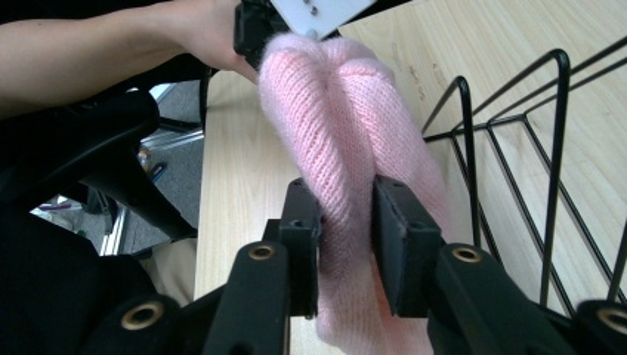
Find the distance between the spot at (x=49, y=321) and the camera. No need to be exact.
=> Approximately 0.31 m.
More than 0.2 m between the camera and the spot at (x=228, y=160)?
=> Yes
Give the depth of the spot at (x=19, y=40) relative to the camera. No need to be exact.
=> Its depth is about 0.31 m.
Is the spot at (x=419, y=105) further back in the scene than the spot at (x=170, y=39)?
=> Yes
